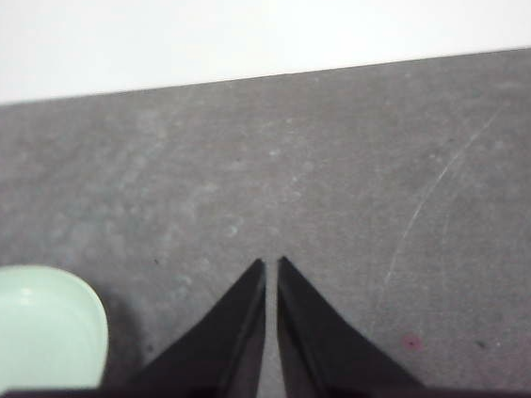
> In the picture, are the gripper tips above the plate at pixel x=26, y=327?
yes
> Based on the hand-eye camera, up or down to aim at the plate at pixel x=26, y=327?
down
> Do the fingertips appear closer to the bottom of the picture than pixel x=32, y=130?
yes
